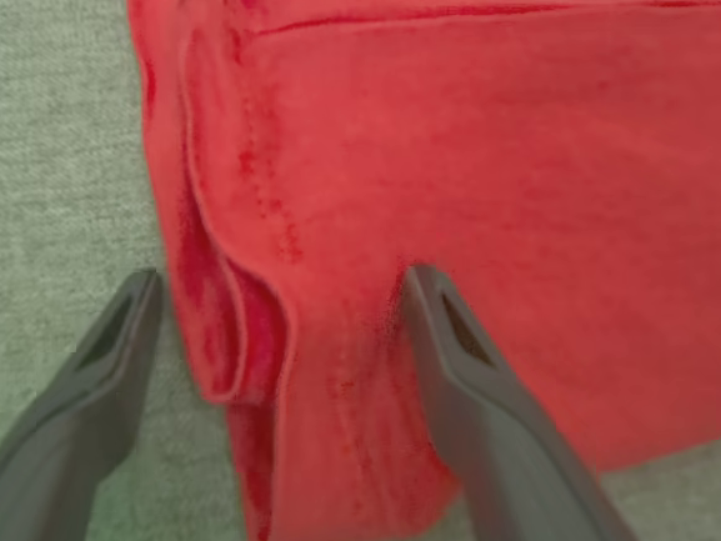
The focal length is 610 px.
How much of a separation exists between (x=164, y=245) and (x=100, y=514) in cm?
4.4

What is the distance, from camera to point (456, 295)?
99 millimetres

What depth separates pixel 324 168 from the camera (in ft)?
0.365

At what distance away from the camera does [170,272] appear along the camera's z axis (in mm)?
98

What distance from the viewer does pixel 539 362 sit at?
4.31 inches

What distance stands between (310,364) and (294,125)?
0.046 meters

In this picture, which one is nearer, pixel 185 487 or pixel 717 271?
pixel 185 487

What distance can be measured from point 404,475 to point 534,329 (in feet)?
0.114

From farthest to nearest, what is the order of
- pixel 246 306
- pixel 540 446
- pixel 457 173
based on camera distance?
pixel 457 173 > pixel 246 306 > pixel 540 446

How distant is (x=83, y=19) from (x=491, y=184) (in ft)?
0.286

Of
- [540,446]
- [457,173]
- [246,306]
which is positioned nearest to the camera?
[540,446]

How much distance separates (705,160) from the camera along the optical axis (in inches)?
5.23

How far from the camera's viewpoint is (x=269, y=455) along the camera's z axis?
0.094m

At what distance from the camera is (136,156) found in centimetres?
10.5

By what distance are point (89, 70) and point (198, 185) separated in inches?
1.40

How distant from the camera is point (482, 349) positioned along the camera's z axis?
0.090m

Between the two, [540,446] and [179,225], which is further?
[179,225]

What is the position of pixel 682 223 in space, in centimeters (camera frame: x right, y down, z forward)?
(6.2, -0.9, 12.6)

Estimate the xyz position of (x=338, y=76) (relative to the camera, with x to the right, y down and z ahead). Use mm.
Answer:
(-5, -38, 118)

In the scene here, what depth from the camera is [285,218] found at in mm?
106

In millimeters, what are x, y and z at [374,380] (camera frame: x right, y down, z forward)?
(2, 18, 102)

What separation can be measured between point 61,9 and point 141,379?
8.0 centimetres
